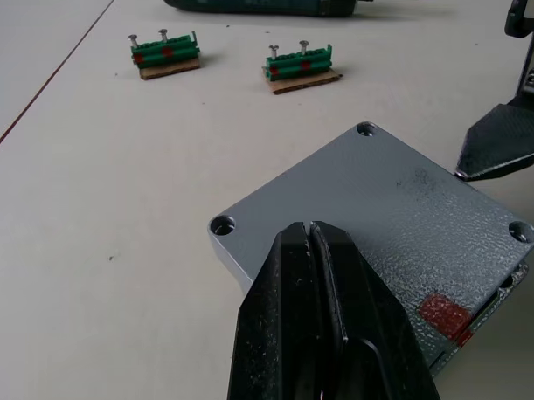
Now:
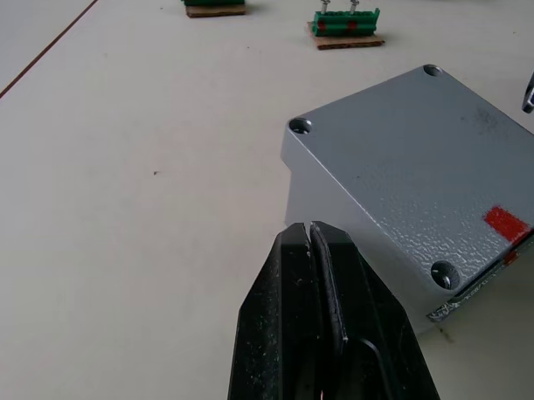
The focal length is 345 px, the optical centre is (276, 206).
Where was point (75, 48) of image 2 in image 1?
[32, 130]
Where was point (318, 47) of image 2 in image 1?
[274, 92]
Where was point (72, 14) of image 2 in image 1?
[29, 94]
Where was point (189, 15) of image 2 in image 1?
[143, 78]
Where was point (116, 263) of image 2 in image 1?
[77, 366]
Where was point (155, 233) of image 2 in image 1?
[115, 326]
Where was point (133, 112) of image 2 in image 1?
[90, 193]
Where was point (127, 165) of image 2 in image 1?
[86, 253]
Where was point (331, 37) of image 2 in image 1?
[286, 79]
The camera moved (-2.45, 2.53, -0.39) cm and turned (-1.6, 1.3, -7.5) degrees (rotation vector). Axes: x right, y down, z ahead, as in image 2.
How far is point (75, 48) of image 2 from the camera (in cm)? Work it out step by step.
In image 1: (32, 130)
Lens distortion: small
Corrected for the turn = (32, 130) rotated by (1.6, -1.3, 7.5) degrees = (31, 86)
Shift in x = 31 - 75 = -44 px
Pixels from centre = 31 - 276 = -245 px
Depth = (focal length * move right - pixels from centre * move ahead) / shift = (345 * (-2.45) - (-245) * (-0.39)) / (-44) = (-845.25 - 95.55) / (-44) = -940.8 / (-44) = 21.4 cm
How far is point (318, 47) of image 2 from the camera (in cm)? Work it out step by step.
In image 1: (274, 92)
Lens distortion: small
Corrected for the turn = (274, 92) rotated by (1.6, -1.3, 7.5) degrees = (282, 81)
Shift in x = 282 - 318 = -36 px
Pixels from centre = 282 - 276 = 6 px
Depth = (focal length * move right - pixels from centre * move ahead) / shift = (345 * (-2.45) - 6 * (-0.39)) / (-36) = (-845.25 - (-2.34)) / (-36) = -842.91 / (-36) = 23.4 cm
